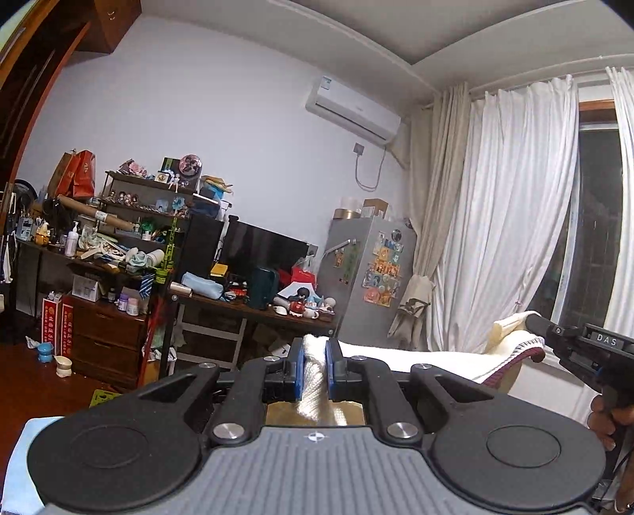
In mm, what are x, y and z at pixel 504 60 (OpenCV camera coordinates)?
(1185, -1366, 1194)

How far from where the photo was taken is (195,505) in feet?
0.12

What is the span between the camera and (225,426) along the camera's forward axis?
0.201 feet

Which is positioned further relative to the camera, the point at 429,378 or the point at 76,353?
the point at 76,353

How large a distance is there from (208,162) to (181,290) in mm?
925

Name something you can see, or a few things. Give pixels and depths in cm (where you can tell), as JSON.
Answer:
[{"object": "grey fridge", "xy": [369, 285], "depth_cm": 174.7}, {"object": "blue cloth", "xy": [20, 468]}, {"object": "white knitted garment", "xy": [416, 359]}, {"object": "monitor", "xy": [264, 250], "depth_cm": 200.6}, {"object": "dark red striped hem", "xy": [511, 367]}]

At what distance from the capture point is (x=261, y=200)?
6.457ft

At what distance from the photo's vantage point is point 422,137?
6.769ft

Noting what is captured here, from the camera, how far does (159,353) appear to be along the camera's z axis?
1448 mm

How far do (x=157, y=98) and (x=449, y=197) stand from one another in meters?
2.08

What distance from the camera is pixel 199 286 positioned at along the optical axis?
4.737 ft

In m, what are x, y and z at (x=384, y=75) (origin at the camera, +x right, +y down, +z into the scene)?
(0.525, -1.566, 1.860)

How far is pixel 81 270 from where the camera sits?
1.33 meters

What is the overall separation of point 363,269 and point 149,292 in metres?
1.23

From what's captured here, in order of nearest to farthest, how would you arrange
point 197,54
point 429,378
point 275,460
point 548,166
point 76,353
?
point 275,460 < point 429,378 < point 548,166 < point 76,353 < point 197,54

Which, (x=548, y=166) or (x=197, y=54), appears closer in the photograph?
(x=548, y=166)

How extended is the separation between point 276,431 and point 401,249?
182.8 centimetres

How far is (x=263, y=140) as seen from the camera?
1.92 m
